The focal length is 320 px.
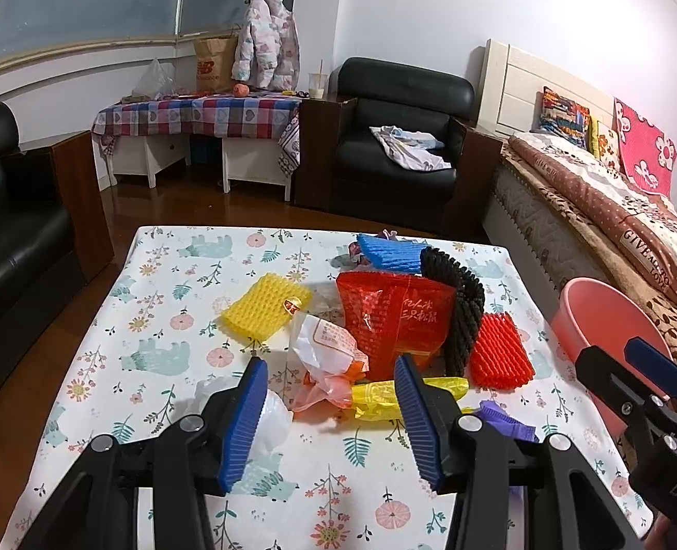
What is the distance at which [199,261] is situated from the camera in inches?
13.48

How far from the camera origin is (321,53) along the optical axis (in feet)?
5.191

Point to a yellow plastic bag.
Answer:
[379,400]

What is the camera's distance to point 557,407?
233 mm

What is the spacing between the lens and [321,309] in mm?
312

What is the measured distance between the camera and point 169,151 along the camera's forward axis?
1.688m

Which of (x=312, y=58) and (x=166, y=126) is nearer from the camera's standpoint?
(x=166, y=126)

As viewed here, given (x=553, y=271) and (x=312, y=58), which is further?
(x=312, y=58)

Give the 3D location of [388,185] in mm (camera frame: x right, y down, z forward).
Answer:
(221, -393, 1344)

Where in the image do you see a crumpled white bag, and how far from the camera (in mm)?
(275, 419), 172 mm

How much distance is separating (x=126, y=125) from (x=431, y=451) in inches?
78.56

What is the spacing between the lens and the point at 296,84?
1.659 m

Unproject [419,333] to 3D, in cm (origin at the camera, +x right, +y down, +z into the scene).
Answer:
(6.0, 4.3, 22.8)

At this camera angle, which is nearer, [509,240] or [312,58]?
[509,240]

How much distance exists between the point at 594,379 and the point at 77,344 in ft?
3.695

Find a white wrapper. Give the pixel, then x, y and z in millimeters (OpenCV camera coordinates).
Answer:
(329, 349), at (-6, 51, 215)

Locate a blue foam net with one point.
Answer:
(389, 253)

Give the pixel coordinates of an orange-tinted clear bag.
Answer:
(324, 395)

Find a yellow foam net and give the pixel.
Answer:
(265, 312)

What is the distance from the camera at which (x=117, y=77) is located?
1339 millimetres

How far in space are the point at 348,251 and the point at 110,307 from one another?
0.280m

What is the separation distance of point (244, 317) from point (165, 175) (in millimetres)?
1978

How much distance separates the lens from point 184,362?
9.35 inches
